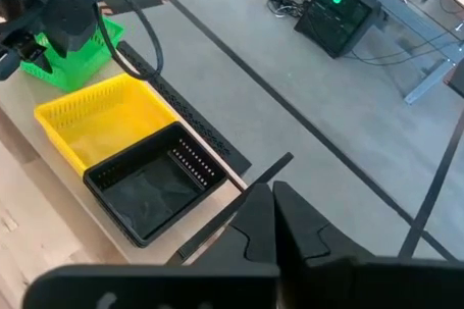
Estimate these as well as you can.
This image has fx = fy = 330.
1. My fingers vs the yellow basket at pixel (101, 118): how far apart, left to right in mm? A rough figure will do. Don't use digits.
left: two hundred eleven millimetres
2. How far does the hand need to go straight ahead to be even with the yellow basket at pixel (101, 118) in mm? A rough figure will do. Don't use digits.
three hundred seventy-eight millimetres
3. Is the black basket at pixel (149, 185) less than 200 millimetres from where the fingers end? Answer yes or no.
no
